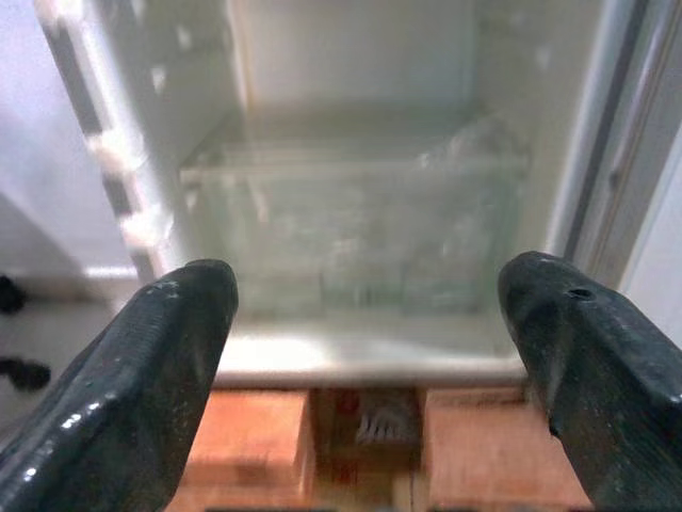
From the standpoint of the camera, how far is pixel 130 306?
73 mm

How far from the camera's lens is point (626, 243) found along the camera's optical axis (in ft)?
1.074

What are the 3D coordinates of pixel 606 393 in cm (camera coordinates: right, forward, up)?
(4.0, 6.5, -2.1)

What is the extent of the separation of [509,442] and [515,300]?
44.1cm

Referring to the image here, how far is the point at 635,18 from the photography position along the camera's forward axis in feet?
0.886

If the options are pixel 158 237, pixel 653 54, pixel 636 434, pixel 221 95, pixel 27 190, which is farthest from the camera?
pixel 27 190

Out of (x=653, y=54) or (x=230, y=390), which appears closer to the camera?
(x=653, y=54)

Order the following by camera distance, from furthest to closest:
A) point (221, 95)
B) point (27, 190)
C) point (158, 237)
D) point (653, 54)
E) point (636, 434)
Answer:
point (27, 190)
point (221, 95)
point (158, 237)
point (653, 54)
point (636, 434)

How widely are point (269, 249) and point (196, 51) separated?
247mm

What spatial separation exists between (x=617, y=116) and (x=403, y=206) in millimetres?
221

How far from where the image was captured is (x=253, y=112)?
2.132 feet

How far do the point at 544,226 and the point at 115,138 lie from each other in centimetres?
39.1

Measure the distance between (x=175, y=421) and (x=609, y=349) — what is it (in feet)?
0.220

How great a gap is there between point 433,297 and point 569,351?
1.551ft

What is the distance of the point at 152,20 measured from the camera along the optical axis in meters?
0.410

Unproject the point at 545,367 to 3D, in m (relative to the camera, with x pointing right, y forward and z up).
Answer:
(0.038, 0.082, -0.021)

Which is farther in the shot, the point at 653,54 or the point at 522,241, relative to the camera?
the point at 522,241

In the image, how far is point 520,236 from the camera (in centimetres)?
45.9

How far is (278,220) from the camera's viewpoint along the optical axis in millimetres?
487

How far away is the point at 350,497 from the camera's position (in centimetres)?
60.2

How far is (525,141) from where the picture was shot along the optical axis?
1.420ft

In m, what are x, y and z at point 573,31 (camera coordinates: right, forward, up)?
(0.177, 0.330, 0.173)

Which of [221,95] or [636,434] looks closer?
[636,434]
